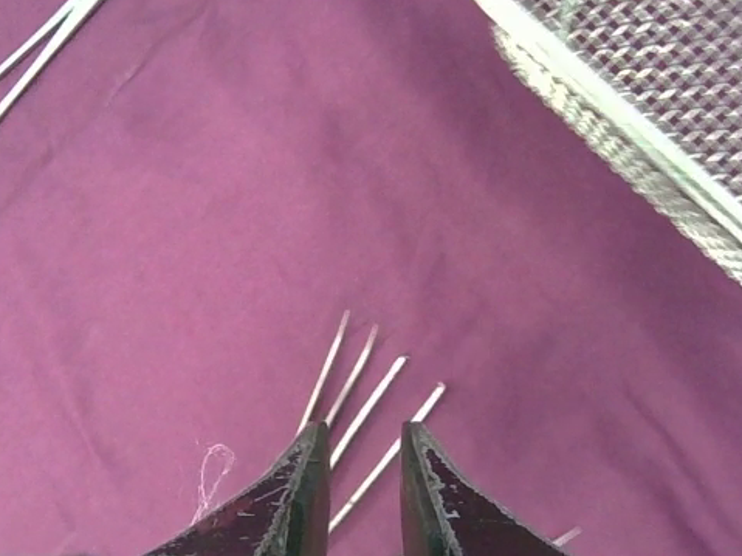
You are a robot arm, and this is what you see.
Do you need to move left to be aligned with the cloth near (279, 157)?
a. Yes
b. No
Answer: a.
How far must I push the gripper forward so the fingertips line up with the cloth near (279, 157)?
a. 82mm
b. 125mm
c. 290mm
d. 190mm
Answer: b.
